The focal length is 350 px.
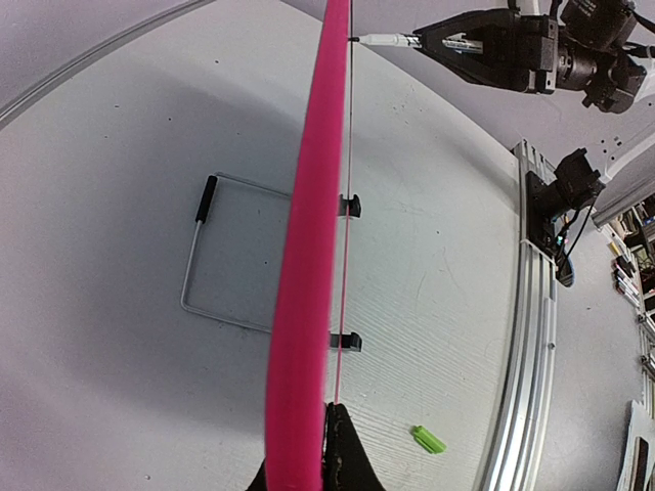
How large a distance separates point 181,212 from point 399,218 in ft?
0.869

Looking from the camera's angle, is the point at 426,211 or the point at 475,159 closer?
the point at 426,211

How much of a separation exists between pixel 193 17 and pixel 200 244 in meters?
0.442

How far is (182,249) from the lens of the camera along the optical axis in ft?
1.026

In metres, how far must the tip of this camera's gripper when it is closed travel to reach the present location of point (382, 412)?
0.254

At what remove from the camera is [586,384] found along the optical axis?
0.437 meters

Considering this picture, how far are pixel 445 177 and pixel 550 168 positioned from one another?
387 mm

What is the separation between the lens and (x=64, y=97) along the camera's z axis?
0.333 meters

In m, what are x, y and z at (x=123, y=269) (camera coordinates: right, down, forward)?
(-0.177, 0.027, 0.281)

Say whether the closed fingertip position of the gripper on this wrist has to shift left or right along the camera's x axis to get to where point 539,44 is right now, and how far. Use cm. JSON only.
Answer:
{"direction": "right", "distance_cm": 16.4}

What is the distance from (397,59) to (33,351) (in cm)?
77.4

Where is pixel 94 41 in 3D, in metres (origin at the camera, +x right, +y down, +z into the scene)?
(-0.343, -0.303, 0.397)

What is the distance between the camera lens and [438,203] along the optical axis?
1.595ft

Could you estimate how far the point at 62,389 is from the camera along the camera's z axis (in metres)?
0.213

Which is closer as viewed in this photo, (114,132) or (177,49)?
(114,132)

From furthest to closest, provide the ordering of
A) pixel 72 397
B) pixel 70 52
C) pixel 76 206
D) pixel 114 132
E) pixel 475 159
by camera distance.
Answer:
pixel 475 159, pixel 70 52, pixel 114 132, pixel 76 206, pixel 72 397

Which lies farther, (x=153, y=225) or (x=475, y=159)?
(x=475, y=159)

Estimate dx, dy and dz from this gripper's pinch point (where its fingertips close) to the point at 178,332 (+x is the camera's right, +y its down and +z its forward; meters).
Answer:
(-0.121, 0.029, 0.183)

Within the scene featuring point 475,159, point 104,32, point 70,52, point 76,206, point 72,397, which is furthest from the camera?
point 475,159

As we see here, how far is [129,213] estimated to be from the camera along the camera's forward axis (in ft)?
1.006

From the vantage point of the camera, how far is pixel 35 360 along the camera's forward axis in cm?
21.2

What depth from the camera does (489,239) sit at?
1.630 feet

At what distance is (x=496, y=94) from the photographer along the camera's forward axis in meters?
0.638

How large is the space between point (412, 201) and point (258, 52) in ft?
1.112

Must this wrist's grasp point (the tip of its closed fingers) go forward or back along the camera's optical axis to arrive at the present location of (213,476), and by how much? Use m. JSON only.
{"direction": "forward", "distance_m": 0.136}

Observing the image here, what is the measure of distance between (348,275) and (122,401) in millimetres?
254

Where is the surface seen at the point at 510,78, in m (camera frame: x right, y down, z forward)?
(0.153, -0.129, 0.230)
